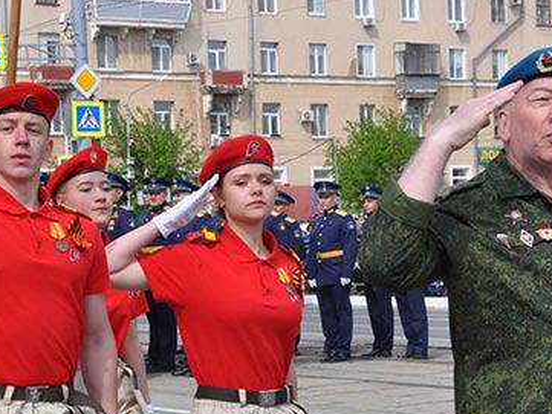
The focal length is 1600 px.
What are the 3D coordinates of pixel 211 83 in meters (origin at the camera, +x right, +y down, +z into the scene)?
(-2.77, -5.33, 69.28)

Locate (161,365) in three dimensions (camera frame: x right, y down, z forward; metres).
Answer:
(-1.42, 1.97, 19.73)

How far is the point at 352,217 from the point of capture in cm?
2193

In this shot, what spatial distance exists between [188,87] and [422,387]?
179 feet

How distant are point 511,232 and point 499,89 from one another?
1.31ft

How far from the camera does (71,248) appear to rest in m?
5.11

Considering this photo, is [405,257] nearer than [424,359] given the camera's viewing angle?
Yes

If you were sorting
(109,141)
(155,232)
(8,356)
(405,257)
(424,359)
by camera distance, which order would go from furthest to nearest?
(109,141)
(424,359)
(155,232)
(8,356)
(405,257)

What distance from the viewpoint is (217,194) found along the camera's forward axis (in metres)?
5.80

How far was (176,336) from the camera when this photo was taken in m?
19.6

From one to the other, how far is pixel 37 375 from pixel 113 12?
62.7m

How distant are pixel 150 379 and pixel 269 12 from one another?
5512cm

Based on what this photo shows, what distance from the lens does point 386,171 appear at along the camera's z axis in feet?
231

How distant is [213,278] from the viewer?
5.59 metres

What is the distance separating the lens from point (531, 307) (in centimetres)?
410

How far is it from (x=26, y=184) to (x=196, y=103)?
6511cm

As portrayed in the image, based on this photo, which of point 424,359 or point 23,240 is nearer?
point 23,240

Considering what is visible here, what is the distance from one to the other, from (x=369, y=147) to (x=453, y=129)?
66.5 metres

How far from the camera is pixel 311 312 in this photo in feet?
108

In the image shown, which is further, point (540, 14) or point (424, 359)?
point (540, 14)

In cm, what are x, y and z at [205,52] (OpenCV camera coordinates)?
(-308, -674, 7043)

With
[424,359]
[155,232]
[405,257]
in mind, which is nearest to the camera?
[405,257]

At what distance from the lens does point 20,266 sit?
494 cm
